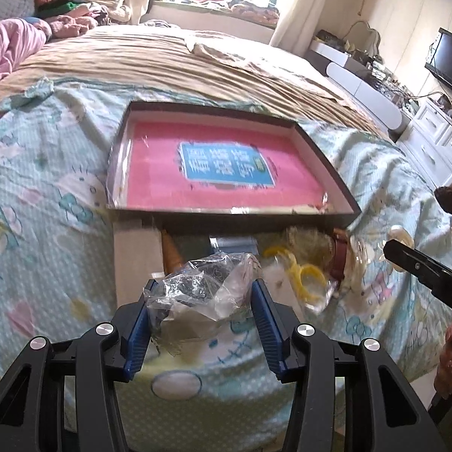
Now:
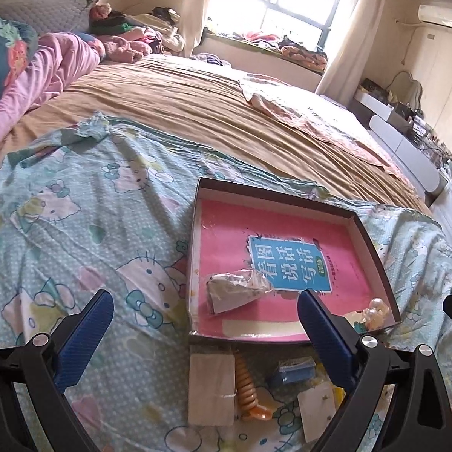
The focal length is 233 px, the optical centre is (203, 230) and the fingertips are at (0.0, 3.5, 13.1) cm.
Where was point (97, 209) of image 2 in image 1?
[41, 145]
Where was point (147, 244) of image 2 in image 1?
[82, 159]
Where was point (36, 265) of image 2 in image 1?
out of view
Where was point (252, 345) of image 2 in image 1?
[179, 222]
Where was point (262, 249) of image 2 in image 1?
[194, 151]
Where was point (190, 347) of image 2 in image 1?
[113, 227]
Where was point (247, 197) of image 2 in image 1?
[179, 113]
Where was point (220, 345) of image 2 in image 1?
[143, 220]
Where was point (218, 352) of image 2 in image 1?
[142, 228]
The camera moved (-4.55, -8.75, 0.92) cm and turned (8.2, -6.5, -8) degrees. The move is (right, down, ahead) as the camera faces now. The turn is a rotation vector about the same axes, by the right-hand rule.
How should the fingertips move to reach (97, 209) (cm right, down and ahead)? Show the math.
In image 1: (41, 145)
Lens distortion: too large to triangulate
Depth ≈ 30.5 cm
Right of the camera ≈ -15.0 cm
Down from the camera ≈ -2.9 cm
From the fingertips = (right, down, depth) - fingertips = (-15.0, -2.9, 30.5) - (0.0, 3.5, 13.1) = (-15.0, -6.4, 17.4) cm
Between the fingers? no
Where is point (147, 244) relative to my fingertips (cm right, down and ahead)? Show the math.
In image 1: (82, 159)
Lens distortion: too large to triangulate
Depth ≈ 27.7 cm
Right of the camera = (x - centre x) × depth / focal length = (147 - 203) × 27.7 / 233 = -6.7 cm
Down from the camera = (y - centre y) × depth / focal length = (244 - 230) × 27.7 / 233 = 1.7 cm
From the fingertips = (right, down, depth) - fingertips = (-6.7, 1.7, 27.7) - (0.0, 3.5, 13.1) = (-6.7, -1.8, 14.6) cm
Between the fingers? no
